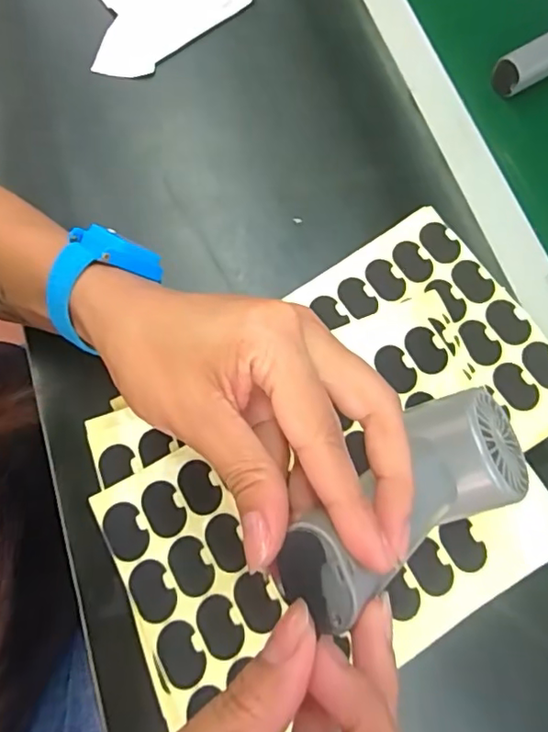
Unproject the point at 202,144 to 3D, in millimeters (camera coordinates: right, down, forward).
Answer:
(-51, -164, 377)

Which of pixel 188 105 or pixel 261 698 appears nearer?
pixel 261 698

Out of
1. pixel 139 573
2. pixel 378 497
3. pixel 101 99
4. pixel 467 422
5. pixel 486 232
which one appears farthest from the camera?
pixel 101 99

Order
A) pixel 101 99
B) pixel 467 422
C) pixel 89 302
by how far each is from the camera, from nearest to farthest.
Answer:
pixel 89 302, pixel 467 422, pixel 101 99

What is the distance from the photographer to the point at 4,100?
0.38 metres

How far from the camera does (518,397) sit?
33.3 centimetres

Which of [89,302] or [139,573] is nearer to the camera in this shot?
[89,302]

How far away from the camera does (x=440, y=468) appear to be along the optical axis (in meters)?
0.27

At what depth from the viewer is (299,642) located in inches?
6.66

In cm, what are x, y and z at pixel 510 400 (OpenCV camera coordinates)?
(14.1, 1.6, 33.3)

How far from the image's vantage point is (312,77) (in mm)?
388

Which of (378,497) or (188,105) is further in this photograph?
(188,105)

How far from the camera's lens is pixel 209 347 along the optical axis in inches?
7.44

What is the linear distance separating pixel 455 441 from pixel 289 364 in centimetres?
12.3

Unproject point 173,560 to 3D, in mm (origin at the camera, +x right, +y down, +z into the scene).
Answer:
(-52, 96, 315)

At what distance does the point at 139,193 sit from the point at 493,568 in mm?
314

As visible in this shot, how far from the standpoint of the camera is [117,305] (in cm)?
21.7

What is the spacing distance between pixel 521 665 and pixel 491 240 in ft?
0.79

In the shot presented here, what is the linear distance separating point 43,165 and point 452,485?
1.090 feet

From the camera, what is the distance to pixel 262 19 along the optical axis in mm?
391

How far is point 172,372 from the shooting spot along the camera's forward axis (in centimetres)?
19.6

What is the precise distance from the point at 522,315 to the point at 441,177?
0.11 metres

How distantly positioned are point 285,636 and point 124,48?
1.328ft
